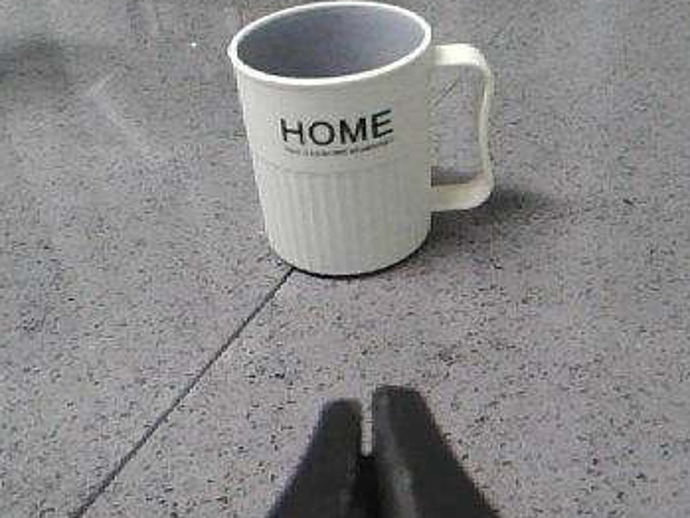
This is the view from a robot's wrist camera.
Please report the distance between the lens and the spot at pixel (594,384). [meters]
About 0.357 meters.
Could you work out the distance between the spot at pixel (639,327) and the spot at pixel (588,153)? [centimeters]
About 13.4 centimeters.
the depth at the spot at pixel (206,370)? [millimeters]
About 383 millimeters.
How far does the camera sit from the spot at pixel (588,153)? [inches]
About 19.2 inches.
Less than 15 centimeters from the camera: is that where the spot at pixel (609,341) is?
No.
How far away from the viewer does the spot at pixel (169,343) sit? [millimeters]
About 397 millimeters.
